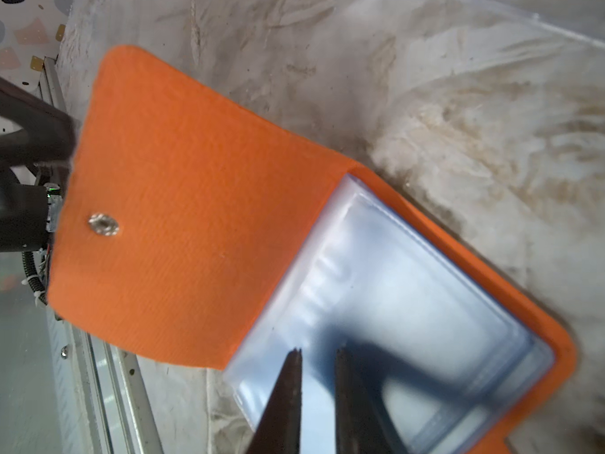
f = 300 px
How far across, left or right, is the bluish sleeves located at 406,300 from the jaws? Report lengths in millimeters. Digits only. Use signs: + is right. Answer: +25
